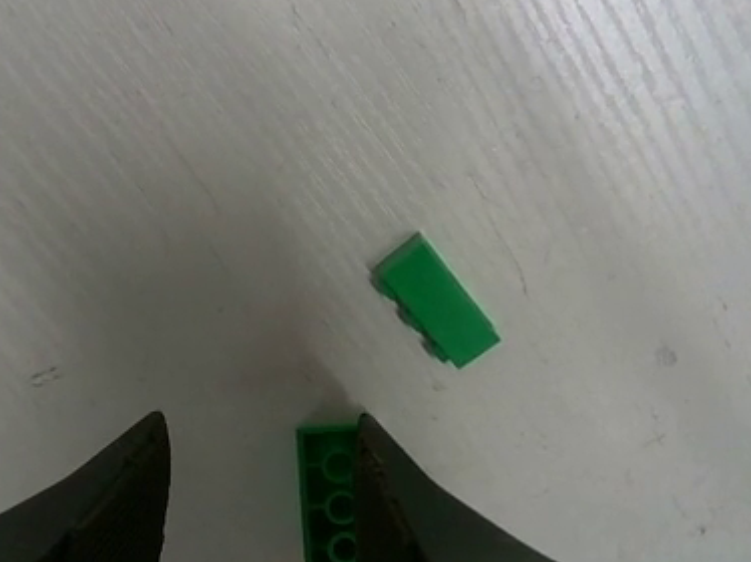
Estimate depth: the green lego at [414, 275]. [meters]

about 0.140 m

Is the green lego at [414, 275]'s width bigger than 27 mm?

nope

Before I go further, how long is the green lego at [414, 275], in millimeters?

about 25 mm

